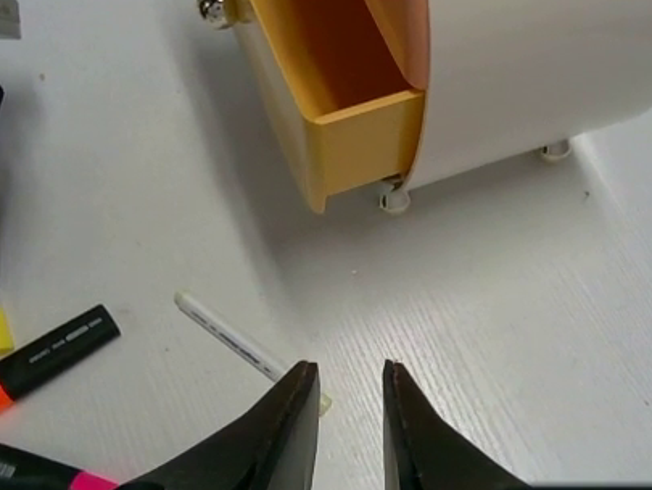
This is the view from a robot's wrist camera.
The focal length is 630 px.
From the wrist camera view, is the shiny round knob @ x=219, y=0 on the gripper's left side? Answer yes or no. Yes
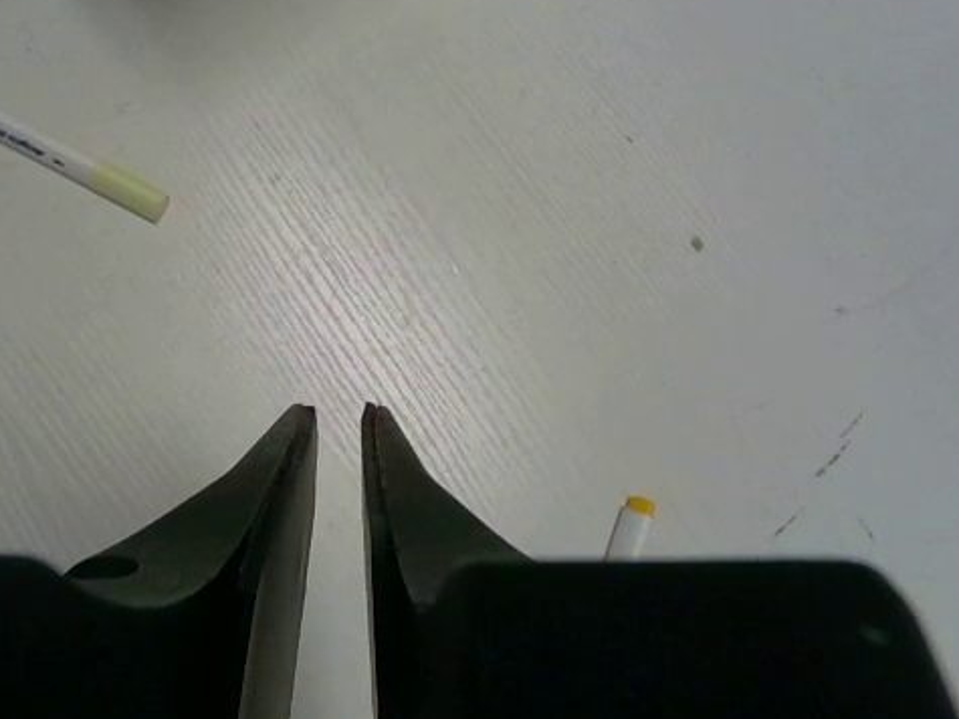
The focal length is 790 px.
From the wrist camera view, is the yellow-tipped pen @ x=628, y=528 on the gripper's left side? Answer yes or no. No
